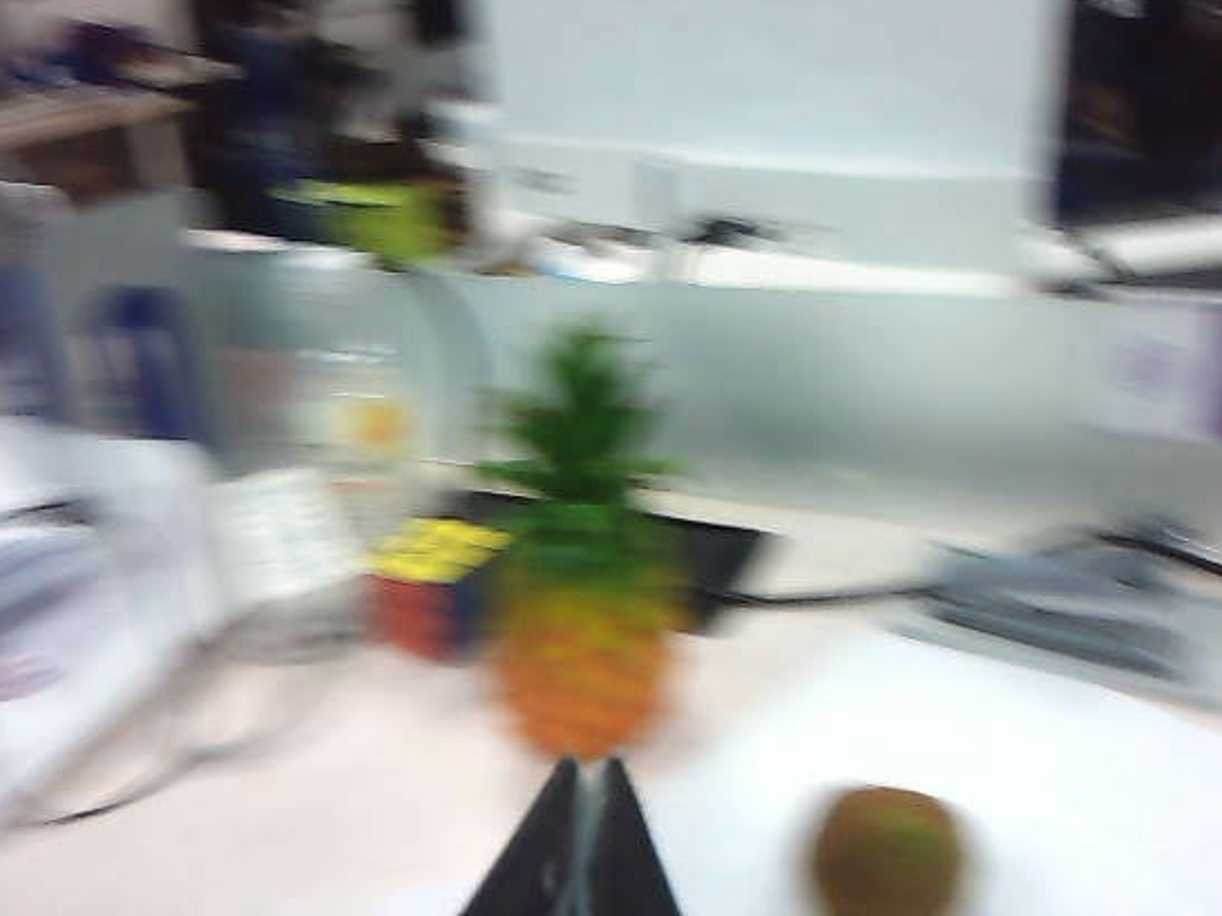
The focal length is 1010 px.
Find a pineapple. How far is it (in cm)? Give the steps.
Position in the image: (588, 615)
Edge pixels: (563, 332), (592, 756)
Span in the image = sqrt((592 - 563)^2 + (756 - 332)^2) = 425 px
Physical span: about 20.9 cm
Depth = focal length * physical span / span in the image = 1010 * 20.9 / 425 = 49.7 cm
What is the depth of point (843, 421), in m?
0.677
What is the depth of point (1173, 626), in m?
0.542
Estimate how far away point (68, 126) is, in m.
2.633
